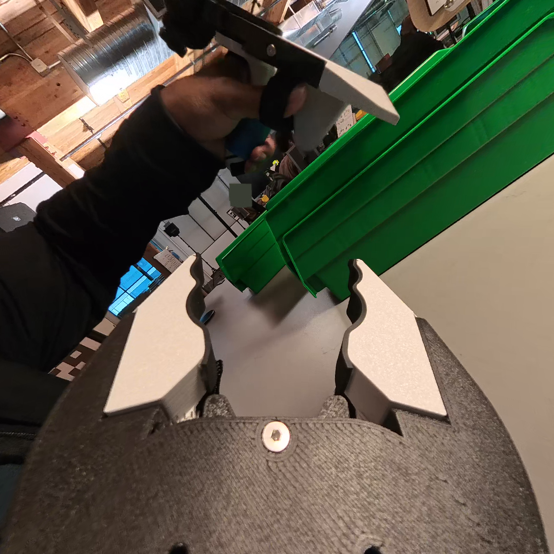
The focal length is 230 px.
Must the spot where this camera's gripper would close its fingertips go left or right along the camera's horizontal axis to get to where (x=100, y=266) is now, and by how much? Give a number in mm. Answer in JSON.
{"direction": "left", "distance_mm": 221}

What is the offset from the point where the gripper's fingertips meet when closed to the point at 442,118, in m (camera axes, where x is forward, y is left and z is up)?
(0.032, -0.134, 0.112)

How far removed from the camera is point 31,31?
7.163 feet

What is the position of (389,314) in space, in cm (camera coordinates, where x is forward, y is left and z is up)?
(9.0, -4.4, -1.4)

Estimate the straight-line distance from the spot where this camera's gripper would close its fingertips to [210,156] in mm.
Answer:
158

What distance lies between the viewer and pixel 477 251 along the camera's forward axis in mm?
186

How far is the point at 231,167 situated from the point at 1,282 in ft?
0.869

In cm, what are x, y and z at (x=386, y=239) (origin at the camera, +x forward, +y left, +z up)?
(23.0, -10.9, 3.7)

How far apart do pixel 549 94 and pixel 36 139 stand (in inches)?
147.08

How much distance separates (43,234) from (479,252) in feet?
1.437

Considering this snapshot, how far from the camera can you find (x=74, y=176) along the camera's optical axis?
2.536 meters

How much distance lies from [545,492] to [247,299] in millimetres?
435

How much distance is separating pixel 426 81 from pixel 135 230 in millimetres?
316

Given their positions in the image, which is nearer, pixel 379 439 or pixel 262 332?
pixel 379 439

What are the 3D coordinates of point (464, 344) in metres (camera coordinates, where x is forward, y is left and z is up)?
(0.142, -0.115, -0.041)

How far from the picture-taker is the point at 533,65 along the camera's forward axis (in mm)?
173

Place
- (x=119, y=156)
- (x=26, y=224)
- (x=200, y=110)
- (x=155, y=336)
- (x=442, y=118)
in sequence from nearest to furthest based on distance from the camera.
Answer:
(x=155, y=336), (x=442, y=118), (x=200, y=110), (x=119, y=156), (x=26, y=224)

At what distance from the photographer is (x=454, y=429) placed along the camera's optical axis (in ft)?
0.185

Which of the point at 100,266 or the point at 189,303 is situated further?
the point at 100,266

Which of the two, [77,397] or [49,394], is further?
[49,394]

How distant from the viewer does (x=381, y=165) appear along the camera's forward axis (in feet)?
0.649

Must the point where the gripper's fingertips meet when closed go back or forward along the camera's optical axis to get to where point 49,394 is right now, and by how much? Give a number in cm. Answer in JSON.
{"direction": "forward", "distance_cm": 10.1}

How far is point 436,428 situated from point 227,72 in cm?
26.0

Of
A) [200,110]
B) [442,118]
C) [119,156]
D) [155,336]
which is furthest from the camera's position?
[119,156]

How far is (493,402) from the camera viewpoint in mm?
114

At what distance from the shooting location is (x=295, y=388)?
0.688 ft

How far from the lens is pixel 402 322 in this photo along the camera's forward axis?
3.42 inches
